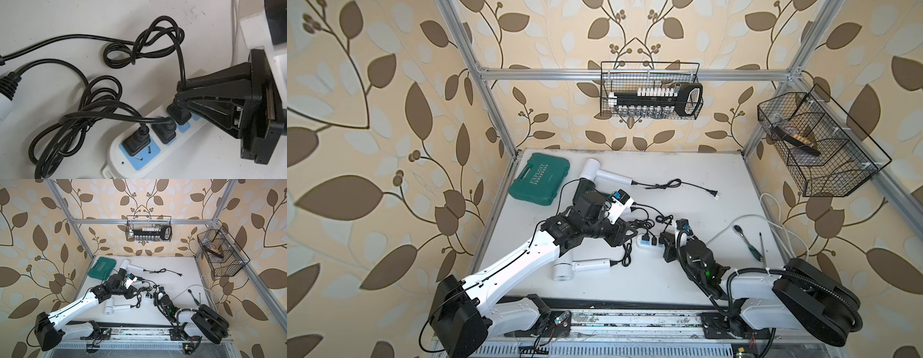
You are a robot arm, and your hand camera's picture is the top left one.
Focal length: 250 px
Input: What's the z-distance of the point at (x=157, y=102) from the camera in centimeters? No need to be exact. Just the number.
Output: 33
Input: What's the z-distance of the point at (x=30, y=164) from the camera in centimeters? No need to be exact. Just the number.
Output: 28
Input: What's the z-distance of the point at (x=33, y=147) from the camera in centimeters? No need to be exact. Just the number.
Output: 28
